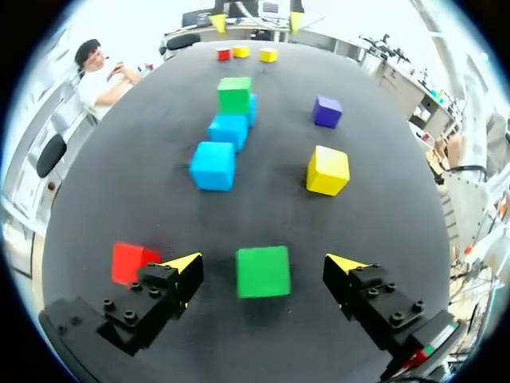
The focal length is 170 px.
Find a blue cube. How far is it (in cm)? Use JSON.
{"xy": [213, 163], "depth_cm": 12.6}
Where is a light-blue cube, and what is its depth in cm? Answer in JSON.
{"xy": [227, 128], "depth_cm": 14.5}
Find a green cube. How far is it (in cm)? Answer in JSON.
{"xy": [263, 266], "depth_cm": 9.5}
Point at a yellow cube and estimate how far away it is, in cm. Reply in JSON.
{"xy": [328, 175], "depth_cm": 13.0}
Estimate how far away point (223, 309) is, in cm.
10.4
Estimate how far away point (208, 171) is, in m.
0.124
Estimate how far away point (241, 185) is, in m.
0.154
